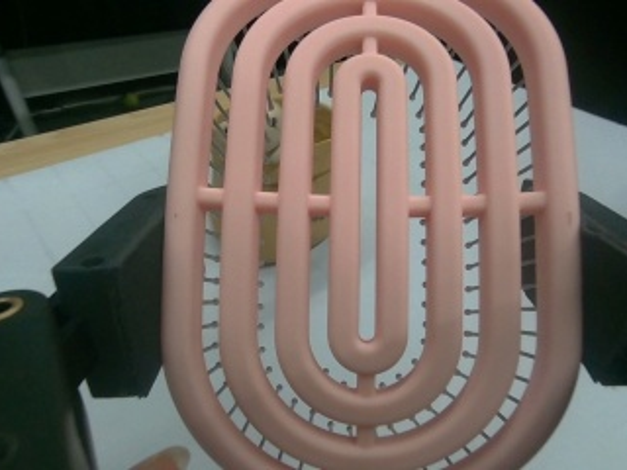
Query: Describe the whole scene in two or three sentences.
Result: A pink hairbrush with an open, looped back fills much of the view, with its bristles pointing away from the camera and a dark gripper jaw on either side. Behind it, a tan container stands on a white surface, partly hidden by the brush. There is a light wooden edge at the left, the background is dark, and a fingertip shows at the bottom.
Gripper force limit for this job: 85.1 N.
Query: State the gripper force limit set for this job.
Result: 85.1 N
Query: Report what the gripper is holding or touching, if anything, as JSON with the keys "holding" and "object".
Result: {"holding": true, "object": "pink vented hairbrush"}
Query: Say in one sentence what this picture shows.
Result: A pink vented hairbrush, seen from the back, is held up between dark gripper jaws above a white surface.
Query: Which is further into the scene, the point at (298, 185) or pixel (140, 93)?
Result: pixel (140, 93)
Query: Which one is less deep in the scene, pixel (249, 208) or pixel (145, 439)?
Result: pixel (249, 208)
